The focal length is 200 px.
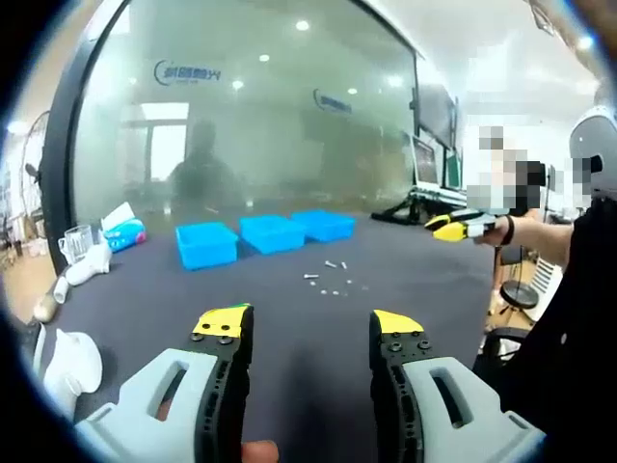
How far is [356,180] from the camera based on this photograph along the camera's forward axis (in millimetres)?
1005

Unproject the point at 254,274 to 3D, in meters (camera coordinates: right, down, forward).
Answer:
(-0.108, 0.088, 0.341)

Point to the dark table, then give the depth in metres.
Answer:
(289, 328), 0.214 metres

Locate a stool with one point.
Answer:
(519, 291)

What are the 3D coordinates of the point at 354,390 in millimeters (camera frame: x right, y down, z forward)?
(33, 142, 130)

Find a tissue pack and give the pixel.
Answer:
[123, 233]

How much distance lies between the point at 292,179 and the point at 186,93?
518 millimetres

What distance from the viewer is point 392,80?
104.8cm

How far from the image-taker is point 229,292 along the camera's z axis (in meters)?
0.275

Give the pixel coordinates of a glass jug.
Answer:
[75, 241]

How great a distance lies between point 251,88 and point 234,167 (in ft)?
0.971

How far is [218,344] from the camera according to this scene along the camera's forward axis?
0.063 meters

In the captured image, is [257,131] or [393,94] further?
[393,94]

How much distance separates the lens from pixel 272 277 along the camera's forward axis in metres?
0.335

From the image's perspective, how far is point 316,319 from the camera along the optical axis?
232 millimetres

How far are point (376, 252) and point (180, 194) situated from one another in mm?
587

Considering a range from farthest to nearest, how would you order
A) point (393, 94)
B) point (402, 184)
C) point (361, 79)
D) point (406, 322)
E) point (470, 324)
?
point (402, 184), point (393, 94), point (361, 79), point (470, 324), point (406, 322)

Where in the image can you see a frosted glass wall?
(270,116)

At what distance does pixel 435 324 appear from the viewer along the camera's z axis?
208 millimetres

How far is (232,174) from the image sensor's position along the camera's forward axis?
2.060 feet

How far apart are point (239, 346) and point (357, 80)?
1.162m

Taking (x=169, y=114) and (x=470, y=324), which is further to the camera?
(x=169, y=114)
